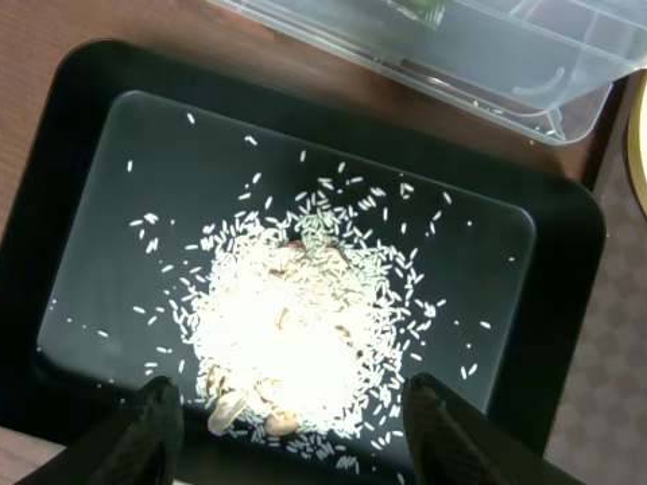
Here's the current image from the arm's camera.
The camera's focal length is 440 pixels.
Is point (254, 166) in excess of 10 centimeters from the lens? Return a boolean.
true
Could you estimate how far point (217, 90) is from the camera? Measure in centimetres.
21.7
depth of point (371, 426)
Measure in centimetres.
24.0
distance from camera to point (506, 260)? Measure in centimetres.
25.0
